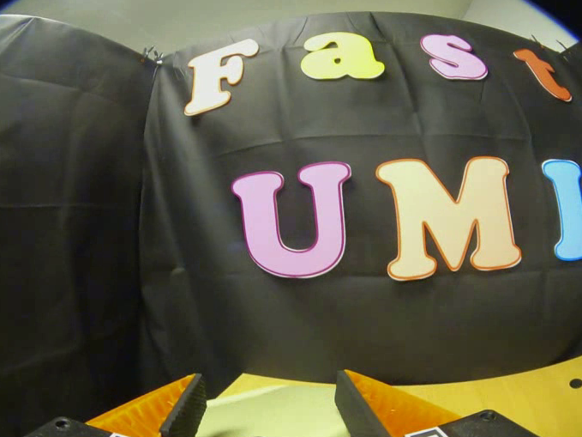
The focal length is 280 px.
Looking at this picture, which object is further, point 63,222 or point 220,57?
point 220,57

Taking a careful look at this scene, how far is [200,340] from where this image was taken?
0.701 meters

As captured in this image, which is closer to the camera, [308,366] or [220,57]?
[308,366]

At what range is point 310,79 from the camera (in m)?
0.654

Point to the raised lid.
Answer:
(268, 435)

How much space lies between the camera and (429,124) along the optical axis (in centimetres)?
56.1

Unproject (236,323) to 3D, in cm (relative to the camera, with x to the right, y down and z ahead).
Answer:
(-14.7, 32.0, 67.0)

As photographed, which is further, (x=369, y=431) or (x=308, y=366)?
(x=308, y=366)

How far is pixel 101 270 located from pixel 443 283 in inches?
33.15

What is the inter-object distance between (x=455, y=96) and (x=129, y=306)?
43.85 inches

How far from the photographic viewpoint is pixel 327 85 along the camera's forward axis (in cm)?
63.9

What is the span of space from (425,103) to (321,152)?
31.7 centimetres

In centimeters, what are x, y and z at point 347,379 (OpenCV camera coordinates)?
(3.3, 9.8, 12.1)

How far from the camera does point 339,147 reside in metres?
0.612

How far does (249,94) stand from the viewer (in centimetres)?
69.5

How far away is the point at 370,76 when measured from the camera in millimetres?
612

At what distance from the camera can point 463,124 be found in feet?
1.748

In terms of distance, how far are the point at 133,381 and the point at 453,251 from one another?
964 mm
